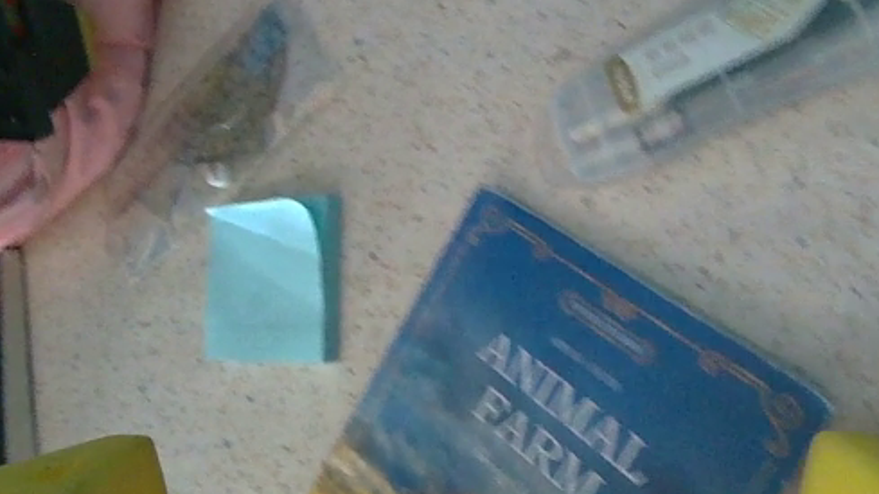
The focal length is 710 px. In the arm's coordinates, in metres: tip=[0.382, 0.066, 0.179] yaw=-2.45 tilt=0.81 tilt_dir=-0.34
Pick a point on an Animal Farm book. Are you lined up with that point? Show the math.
Animal Farm book: pixel (567, 460)
Spot straight below the gripper: (705, 406)
Offset right in the image ≈ -0.049 m
Offset up in the image ≈ -0.019 m
Image right, in the arm's axes = (cos(yaw), sin(yaw)) = (cos(-2.45), sin(-2.45)) = (-0.770, -0.638)
Image up, in the arm's axes = (-sin(yaw), cos(yaw)) = (0.638, -0.770)
Move = offset right * image right + offset up * image up = -0.049 * (-0.770, -0.638) + (-0.019) * (0.638, -0.770) = (0.026, 0.046) m
Target = tip + move = (0.382, 0.066) + (0.026, 0.046) = (0.408, 0.112) m
Length of the move = sqrt(0.026^2 + 0.046^2) = 0.053 m
Lined up (within 0.02 m)? 0.053 >= 0.02, so no
